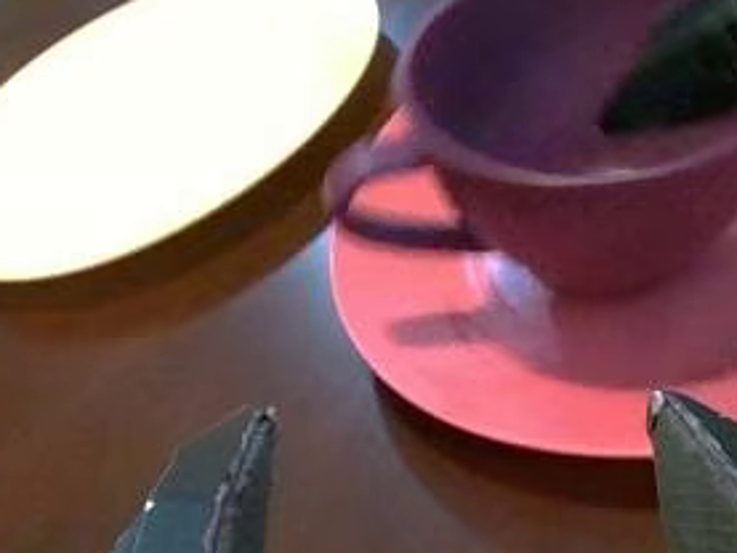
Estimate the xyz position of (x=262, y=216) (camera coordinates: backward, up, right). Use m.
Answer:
(-0.378, 0.021, -0.037)

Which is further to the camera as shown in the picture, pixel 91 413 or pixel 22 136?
pixel 22 136

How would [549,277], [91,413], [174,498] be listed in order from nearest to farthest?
[174,498]
[549,277]
[91,413]

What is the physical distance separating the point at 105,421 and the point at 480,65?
0.508 feet

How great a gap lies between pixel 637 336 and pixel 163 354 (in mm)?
150

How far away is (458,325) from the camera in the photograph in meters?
0.284

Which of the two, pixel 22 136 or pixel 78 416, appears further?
pixel 22 136

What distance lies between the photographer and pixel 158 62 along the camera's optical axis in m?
0.498

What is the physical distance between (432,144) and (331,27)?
0.696 feet

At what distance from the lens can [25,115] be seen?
50.5 centimetres

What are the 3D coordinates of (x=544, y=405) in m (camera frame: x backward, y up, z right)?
(-0.250, -0.030, 0.041)

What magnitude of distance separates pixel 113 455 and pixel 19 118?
245 mm

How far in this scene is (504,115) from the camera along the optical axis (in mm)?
283

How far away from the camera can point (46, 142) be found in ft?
1.594

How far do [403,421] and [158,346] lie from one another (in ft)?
0.331

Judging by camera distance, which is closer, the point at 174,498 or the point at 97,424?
the point at 174,498

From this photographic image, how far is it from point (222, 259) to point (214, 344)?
0.043 metres

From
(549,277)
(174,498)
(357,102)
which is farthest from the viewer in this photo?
(357,102)

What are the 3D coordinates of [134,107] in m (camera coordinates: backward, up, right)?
(-0.483, 0.075, -0.104)

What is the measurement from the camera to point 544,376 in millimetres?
261

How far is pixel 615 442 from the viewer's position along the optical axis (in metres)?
0.234

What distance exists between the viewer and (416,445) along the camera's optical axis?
0.273 m

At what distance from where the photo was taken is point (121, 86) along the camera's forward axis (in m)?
0.497
